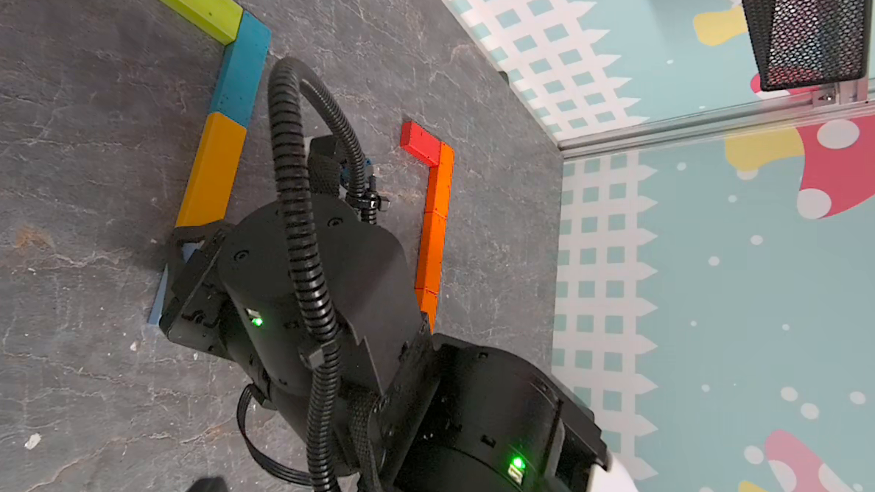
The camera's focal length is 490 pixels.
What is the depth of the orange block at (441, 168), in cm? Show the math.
Physical span ≈ 8.7 cm
Opposite edges: (436, 214), (445, 143)
Apparent span = sqrt((445 - 436)^2 + (214 - 143)^2) = 72 px
Distance = focal length * physical span / apparent span = 490 * 8.7 / 72 = 59.2 cm
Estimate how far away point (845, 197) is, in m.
0.720
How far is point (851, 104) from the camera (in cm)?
74.9
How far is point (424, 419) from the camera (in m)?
0.209
